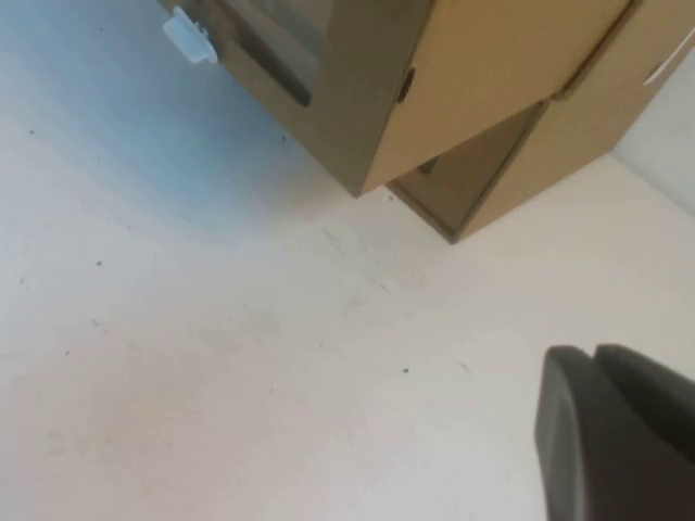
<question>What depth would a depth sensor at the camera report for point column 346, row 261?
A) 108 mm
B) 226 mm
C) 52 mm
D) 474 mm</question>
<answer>D</answer>
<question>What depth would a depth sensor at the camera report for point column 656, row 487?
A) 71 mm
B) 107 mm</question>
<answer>A</answer>
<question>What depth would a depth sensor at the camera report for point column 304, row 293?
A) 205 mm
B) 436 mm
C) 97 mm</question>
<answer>B</answer>
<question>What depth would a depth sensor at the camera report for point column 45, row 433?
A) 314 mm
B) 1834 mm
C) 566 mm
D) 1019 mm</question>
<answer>A</answer>
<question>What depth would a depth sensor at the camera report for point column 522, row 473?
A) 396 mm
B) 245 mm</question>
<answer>A</answer>
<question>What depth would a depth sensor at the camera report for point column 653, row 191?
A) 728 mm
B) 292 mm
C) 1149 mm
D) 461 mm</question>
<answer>A</answer>
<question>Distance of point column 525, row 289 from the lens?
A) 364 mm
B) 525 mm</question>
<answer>B</answer>
